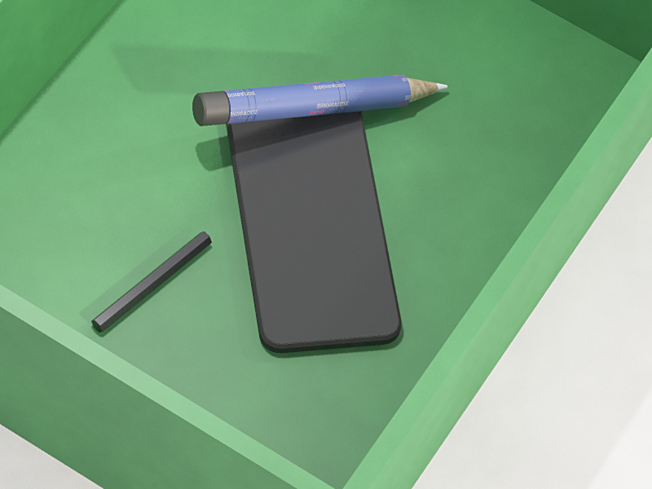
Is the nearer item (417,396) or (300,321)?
(417,396)

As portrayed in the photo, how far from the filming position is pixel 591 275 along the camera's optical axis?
1333mm

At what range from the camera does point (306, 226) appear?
1.32 m

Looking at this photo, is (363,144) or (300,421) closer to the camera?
(300,421)

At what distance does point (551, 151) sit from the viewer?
136.8cm

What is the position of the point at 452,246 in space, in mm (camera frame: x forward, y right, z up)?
(1329, 68, -1)

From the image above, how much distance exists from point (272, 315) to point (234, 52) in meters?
0.17

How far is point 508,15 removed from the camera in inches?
55.65

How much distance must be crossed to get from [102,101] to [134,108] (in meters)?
0.02

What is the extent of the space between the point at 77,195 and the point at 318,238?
13.0 cm

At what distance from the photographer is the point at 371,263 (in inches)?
51.52

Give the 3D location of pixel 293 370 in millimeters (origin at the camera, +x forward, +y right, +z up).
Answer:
(1280, -17, -65)

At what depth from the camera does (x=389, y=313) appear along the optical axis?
129.4 cm

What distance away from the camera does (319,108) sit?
4.381 ft

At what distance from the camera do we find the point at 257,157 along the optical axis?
133.6cm

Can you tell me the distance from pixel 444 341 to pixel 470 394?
4.2 cm
